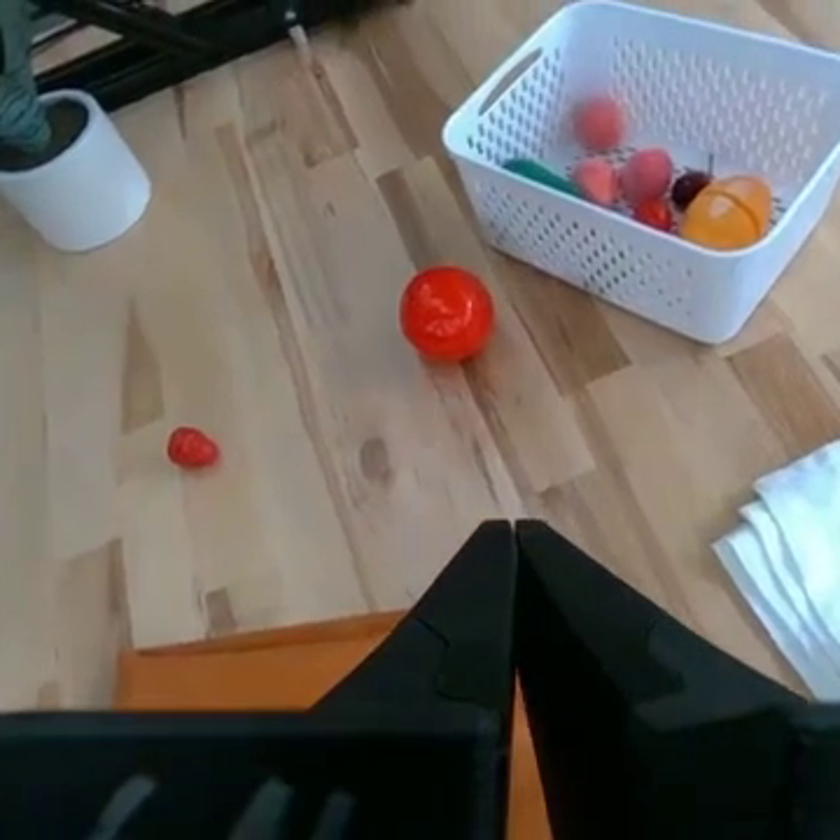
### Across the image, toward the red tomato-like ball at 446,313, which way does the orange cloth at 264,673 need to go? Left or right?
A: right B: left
A: right

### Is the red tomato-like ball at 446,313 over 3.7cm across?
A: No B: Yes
B: Yes

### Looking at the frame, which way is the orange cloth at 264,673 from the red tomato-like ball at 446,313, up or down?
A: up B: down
B: down

